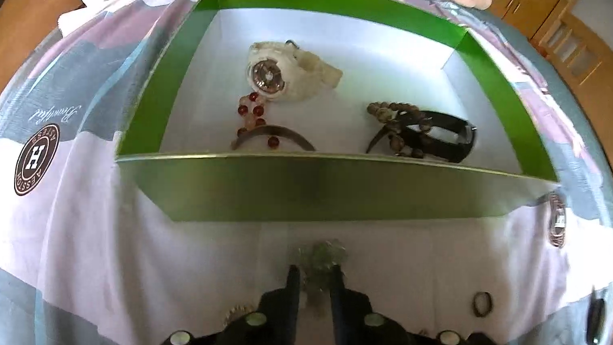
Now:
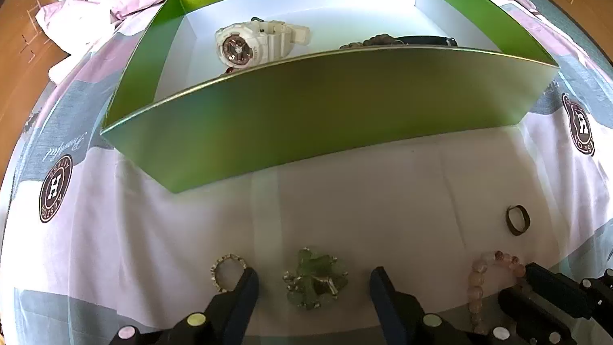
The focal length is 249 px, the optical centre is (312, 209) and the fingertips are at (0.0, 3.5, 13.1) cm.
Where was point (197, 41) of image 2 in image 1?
[222, 42]
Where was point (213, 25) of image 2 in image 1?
[243, 29]
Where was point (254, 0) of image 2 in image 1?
[293, 18]
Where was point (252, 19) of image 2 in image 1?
[288, 42]
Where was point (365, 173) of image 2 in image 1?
[365, 248]
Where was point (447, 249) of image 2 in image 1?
[420, 324]
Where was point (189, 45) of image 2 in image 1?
[213, 45]
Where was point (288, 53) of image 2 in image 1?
[315, 95]
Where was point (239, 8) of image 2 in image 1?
[275, 18]
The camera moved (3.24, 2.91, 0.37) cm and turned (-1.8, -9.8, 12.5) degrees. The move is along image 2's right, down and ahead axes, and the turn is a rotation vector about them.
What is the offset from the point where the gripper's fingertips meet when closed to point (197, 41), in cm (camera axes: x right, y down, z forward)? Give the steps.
Same point in image 1: (222, 42)
Lens distortion: too large to triangulate
Depth by eye ≈ 20.3 cm
Right of the camera ≈ -12.6 cm
Down from the camera ≈ -18.3 cm
From the fingertips = (right, down, depth) - fingertips = (-12.6, -18.3, 20.3) - (0.0, 3.5, 13.1) = (-12.6, -21.8, 7.2) cm
Would closing now pinch that exact spot? no
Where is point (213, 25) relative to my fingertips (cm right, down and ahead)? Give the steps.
Same point in image 1: (243, 29)
Lens distortion: too large to triangulate
Depth by eye ≈ 19.9 cm
Right of the camera ≈ -10.8 cm
Down from the camera ≈ -20.0 cm
From the fingertips = (right, down, depth) - fingertips = (-10.8, -20.0, 19.9) - (0.0, 3.5, 13.1) = (-10.8, -23.5, 6.8) cm
Would closing now pinch that exact spot? no
